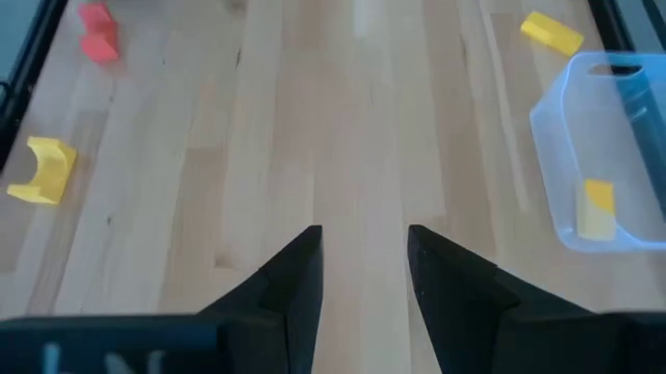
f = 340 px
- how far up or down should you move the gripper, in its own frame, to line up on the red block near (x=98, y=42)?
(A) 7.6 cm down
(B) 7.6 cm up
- (B) 7.6 cm up
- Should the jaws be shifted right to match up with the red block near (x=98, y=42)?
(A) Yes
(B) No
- (B) No
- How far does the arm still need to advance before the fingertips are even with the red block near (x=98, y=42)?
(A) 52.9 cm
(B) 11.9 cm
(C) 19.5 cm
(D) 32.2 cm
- (D) 32.2 cm
